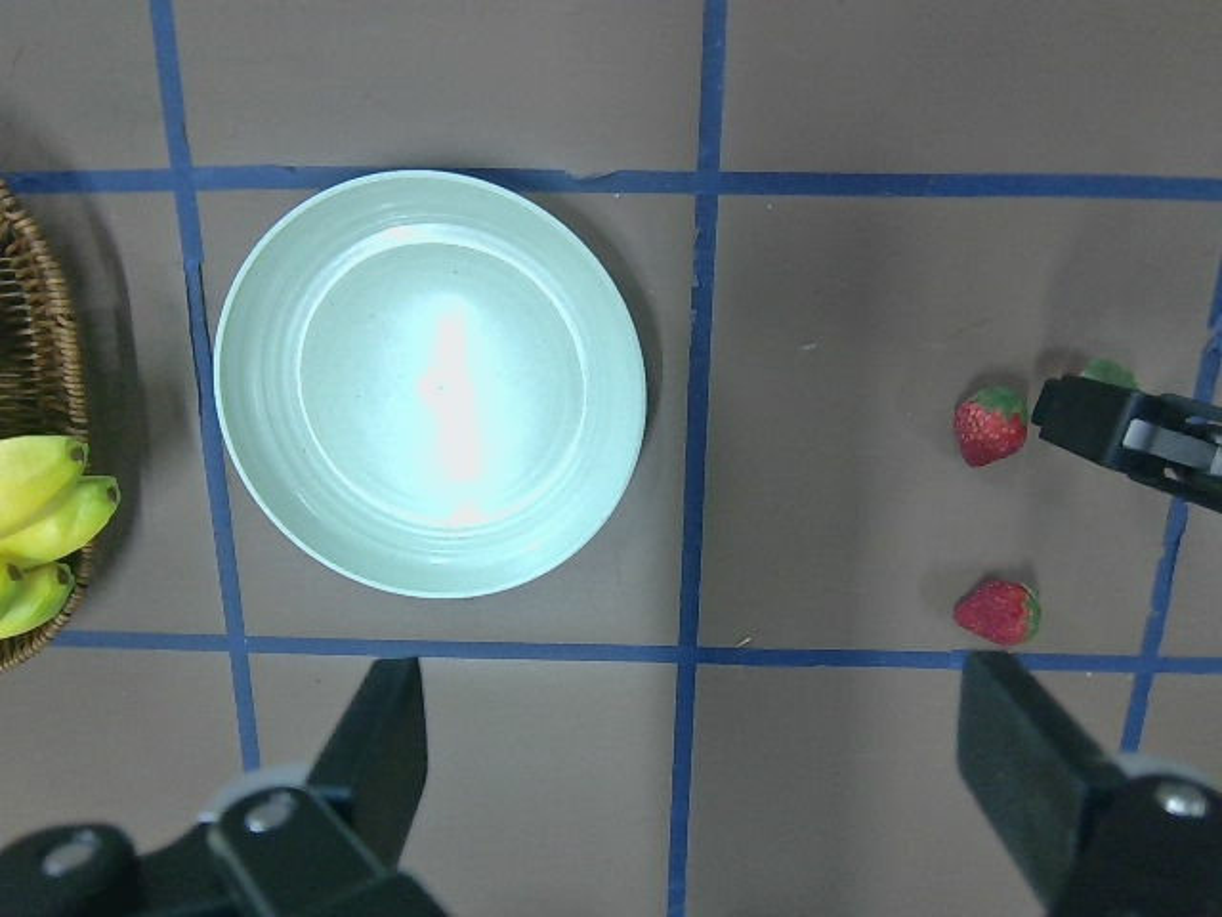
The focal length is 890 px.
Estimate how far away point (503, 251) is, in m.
0.402
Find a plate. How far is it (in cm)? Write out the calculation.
Location: (430, 371)
Opposite edges: (216, 384), (644, 384)
Apparent size = 644 - 216 = 428 px
Actual size: about 19.5 cm
Distance from the camera = focal length * actual size / apparent size = 890 * 19.5 / 428 = 40.5 cm
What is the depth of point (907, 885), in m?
0.511
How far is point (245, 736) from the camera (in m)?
0.491
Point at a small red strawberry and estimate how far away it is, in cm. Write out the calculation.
Location: (999, 612)
Opposite edges: (986, 639), (1014, 582)
Apparent size = sqrt((1014 - 986)^2 + (639 - 582)^2) = 64 px
Actual size: about 3.1 cm
Distance from the camera = focal length * actual size / apparent size = 890 * 3.1 / 64 = 43.1 cm
